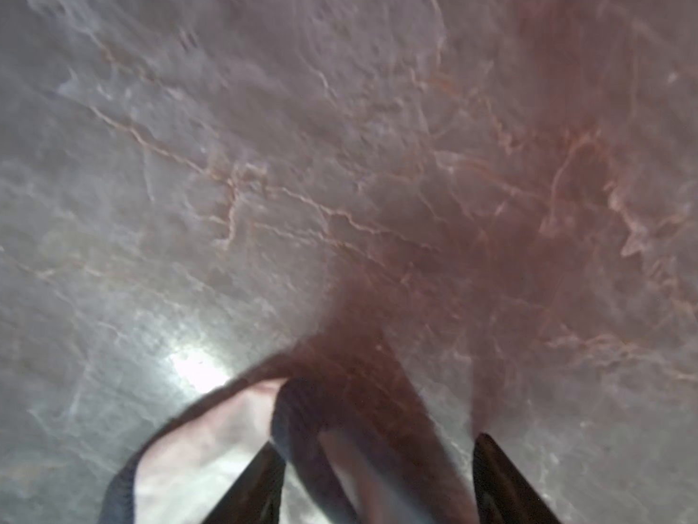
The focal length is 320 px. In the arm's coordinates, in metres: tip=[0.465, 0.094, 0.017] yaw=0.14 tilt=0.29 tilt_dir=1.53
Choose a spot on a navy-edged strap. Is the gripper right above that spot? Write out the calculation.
Navy-edged strap: at (293, 428)
Where the gripper would land: (375, 444)
Error right in the image ≈ -0.023 m
Error up in the image ≈ 0.011 m
Image right, in the arm's axes = (cos(yaw), sin(yaw)) = (cos(0.14), sin(0.14)) = (0.990, 0.140)
Image up, in the arm's axes = (-sin(yaw), cos(yaw)) = (-0.140, 0.990)
Move = error right × image right + error up × image up = -0.023 × (0.990, 0.140) + 0.011 × (-0.140, 0.990) = (-0.024, 0.008) m
Target = tip + move = (0.465, 0.094) + (-0.024, 0.008) = (0.441, 0.102) m
Length of the move = √((-0.024)² + 0.008²) = 0.025 m
Lined up (within 0.02 m)? 0.025 ≥ 0.02, so no
